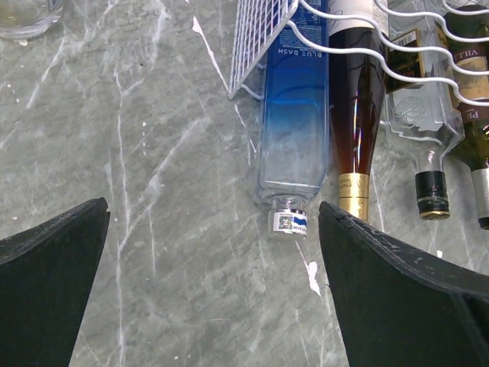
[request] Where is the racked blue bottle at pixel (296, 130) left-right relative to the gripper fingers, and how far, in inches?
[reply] I'd say 2.6 in right.
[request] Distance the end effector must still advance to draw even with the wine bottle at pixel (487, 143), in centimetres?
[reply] 21.3 cm more.
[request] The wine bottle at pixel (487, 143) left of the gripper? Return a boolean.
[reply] False
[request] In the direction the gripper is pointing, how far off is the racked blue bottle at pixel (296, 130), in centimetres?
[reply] About 14.8 cm along the axis.
